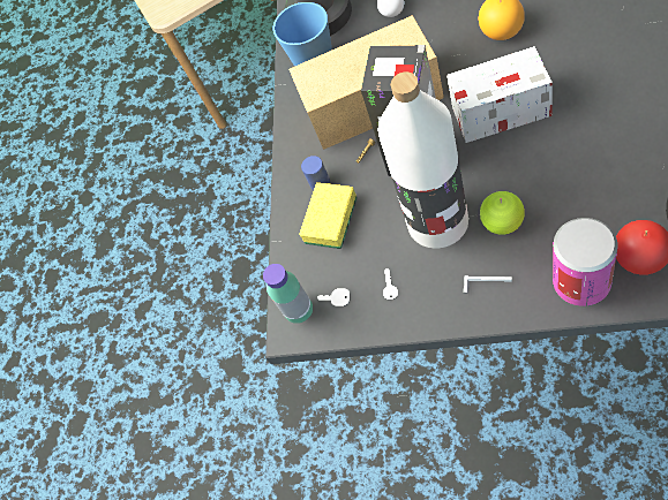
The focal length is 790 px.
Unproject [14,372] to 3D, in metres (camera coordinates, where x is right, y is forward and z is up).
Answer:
(-0.906, 2.234, -0.348)

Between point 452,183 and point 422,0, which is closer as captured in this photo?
point 452,183

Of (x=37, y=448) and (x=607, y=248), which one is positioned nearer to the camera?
(x=607, y=248)

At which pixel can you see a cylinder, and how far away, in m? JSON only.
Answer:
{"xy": [314, 171], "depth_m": 1.161}

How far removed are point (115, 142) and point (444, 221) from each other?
5.775 ft

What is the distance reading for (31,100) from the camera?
107.79 inches

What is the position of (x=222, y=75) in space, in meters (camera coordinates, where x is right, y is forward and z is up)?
(-0.368, 2.581, 0.575)

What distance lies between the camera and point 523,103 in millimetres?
1125

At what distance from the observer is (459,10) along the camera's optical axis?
130.4cm

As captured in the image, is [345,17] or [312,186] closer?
[312,186]

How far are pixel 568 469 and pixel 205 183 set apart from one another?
4.284 ft

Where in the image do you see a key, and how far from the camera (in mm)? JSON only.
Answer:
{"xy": [337, 297], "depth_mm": 1106}

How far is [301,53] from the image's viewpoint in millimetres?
1240

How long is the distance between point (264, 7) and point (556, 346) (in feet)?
5.018

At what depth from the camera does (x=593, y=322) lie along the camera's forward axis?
3.307 feet

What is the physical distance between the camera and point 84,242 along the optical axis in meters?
2.392

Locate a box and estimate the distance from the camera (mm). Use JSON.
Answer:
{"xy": [501, 95], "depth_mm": 1108}

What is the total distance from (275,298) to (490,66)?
1.510 feet

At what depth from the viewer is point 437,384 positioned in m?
1.930

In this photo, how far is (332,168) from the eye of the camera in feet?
3.987
